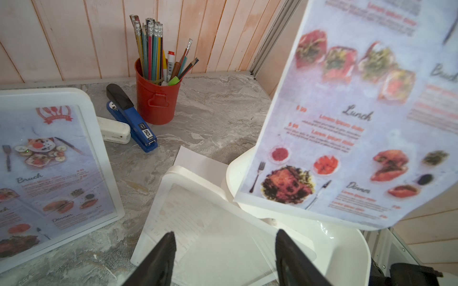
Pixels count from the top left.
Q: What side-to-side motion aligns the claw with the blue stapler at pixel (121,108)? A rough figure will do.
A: 210 mm to the left, roughly.
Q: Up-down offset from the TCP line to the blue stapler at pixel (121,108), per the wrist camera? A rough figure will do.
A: Nudge it 4 mm up.
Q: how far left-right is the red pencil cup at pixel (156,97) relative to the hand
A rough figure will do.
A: My estimate is 141 mm to the left.
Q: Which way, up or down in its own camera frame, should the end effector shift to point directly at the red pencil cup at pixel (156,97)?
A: The answer is up.
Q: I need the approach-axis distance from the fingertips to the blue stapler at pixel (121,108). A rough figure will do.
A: Approx. 261 mm.
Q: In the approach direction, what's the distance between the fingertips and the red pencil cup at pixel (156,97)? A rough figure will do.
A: Something like 276 mm.
